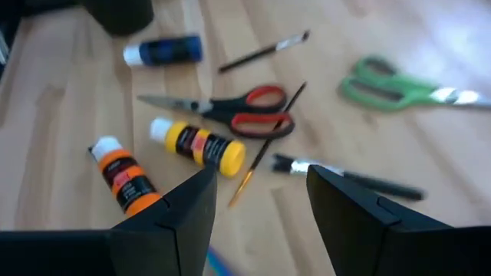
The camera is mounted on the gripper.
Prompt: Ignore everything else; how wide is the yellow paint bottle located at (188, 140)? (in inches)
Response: Around 1.2 in

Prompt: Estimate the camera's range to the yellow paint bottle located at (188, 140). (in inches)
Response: Around 9.6 in

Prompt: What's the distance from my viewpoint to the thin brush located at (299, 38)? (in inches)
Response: Around 13.6 in

